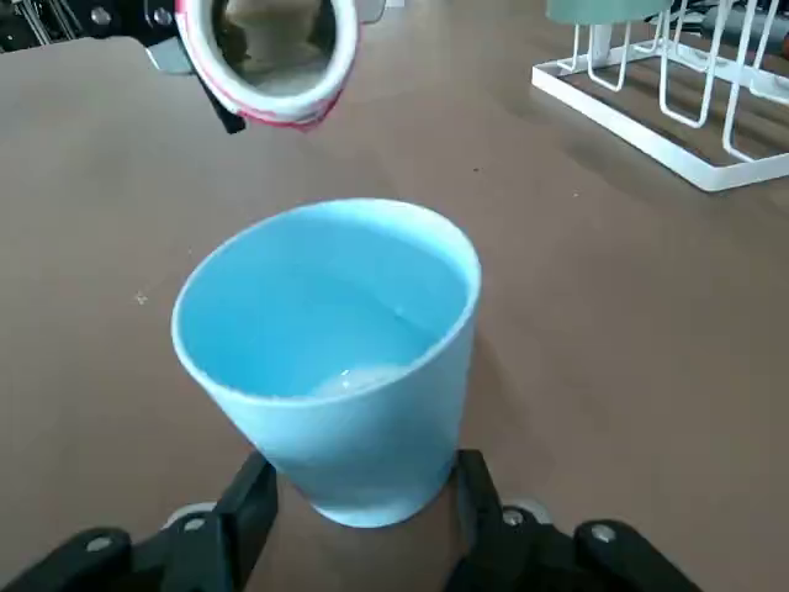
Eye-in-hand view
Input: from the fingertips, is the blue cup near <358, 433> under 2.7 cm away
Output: nope
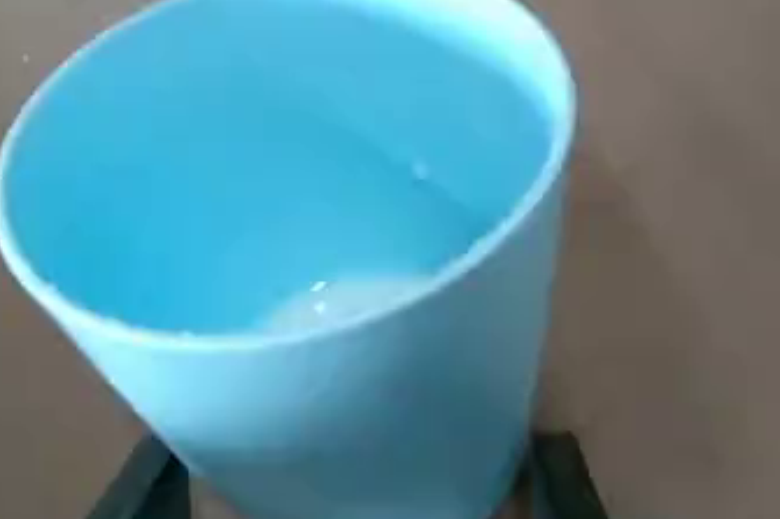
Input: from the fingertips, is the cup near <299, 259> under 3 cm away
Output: nope
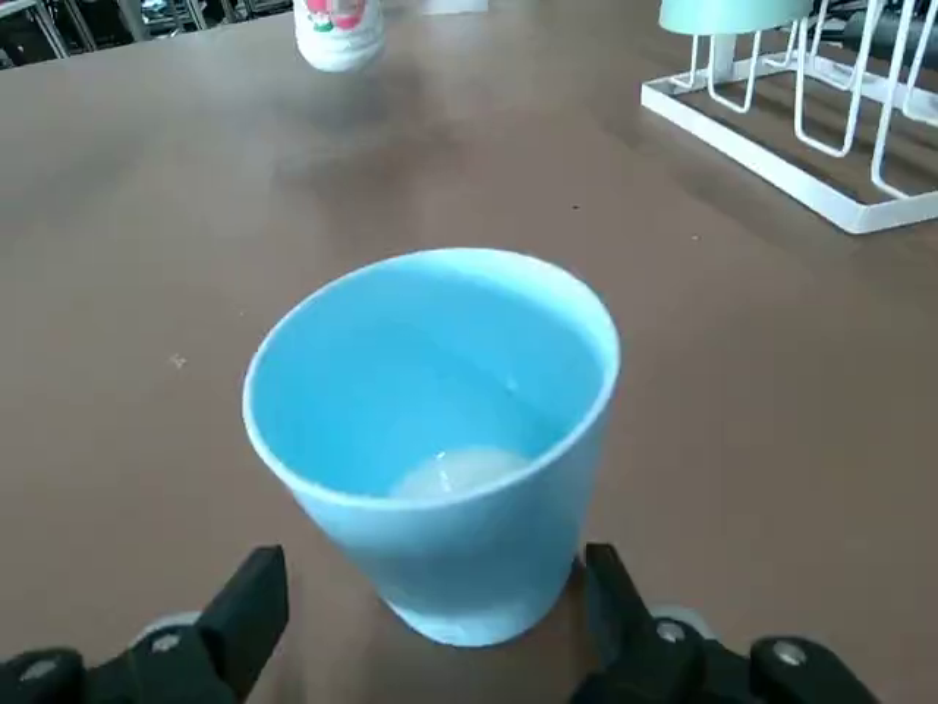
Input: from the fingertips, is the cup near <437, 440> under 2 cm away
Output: nope
